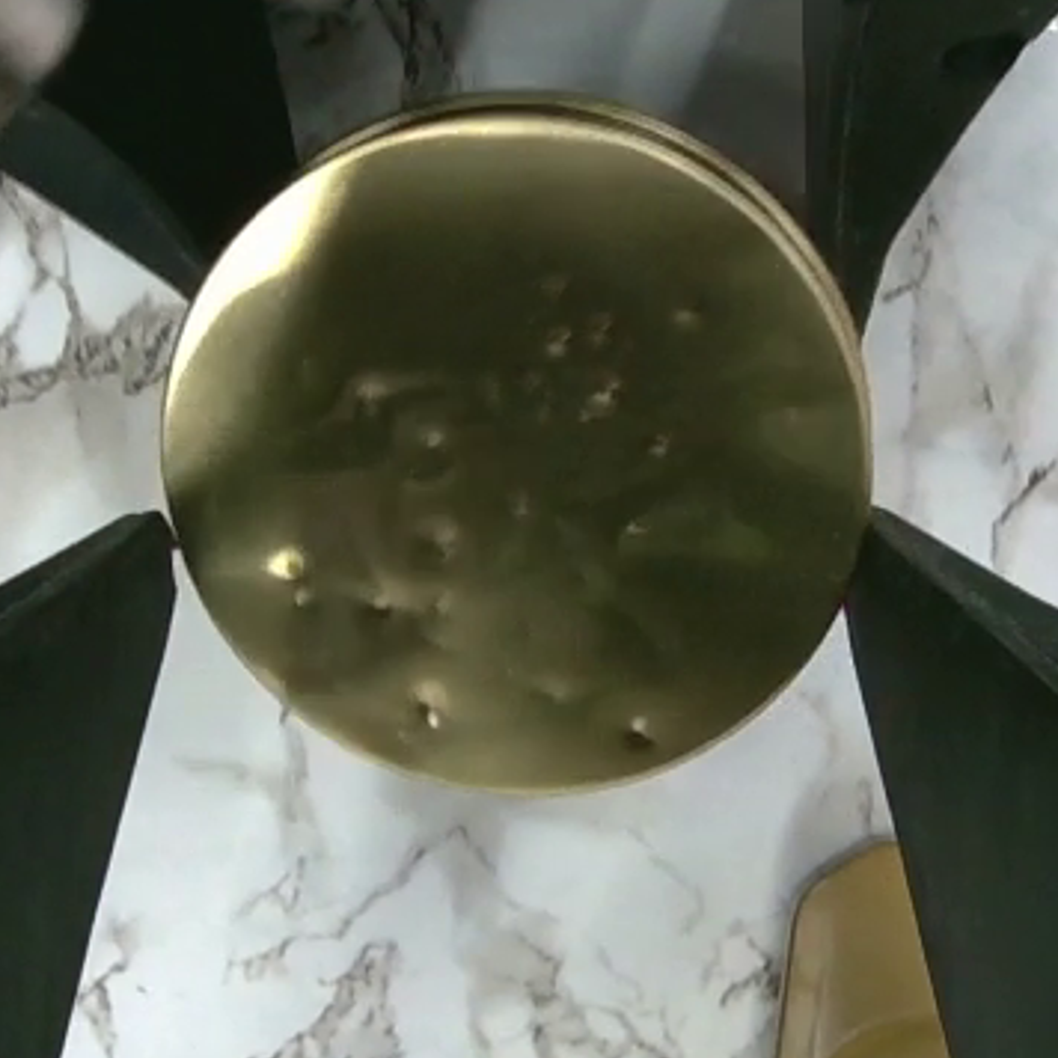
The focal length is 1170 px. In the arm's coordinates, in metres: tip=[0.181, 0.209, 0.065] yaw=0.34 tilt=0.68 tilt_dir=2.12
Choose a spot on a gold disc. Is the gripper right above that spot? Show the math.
Gold disc: at (518, 444)
Spot straight below the gripper: (501, 543)
Error right in the picture ≈ 0.005 m
Error up in the picture ≈ 0.017 m
Picture right, in the arm's axes = (cos(yaw), sin(yaw)) = (cos(0.34), sin(0.34)) = (0.943, 0.333)
Picture up, in the arm's axes = (-sin(yaw), cos(yaw)) = (-0.333, 0.943)
Move = error right * picture right + error up * picture up = 0.005 * (0.943, 0.333) + 0.017 * (-0.333, 0.943) = (-0.001, 0.018) m
New position = tip + move = (0.181, 0.209) + (-0.001, 0.018) = (0.180, 0.227) m
Length of the move = sqrt((-0.001)^2 + 0.018^2) = 0.018 m
Lined up (within 0.02 m)? 0.018 < 0.02, so yes
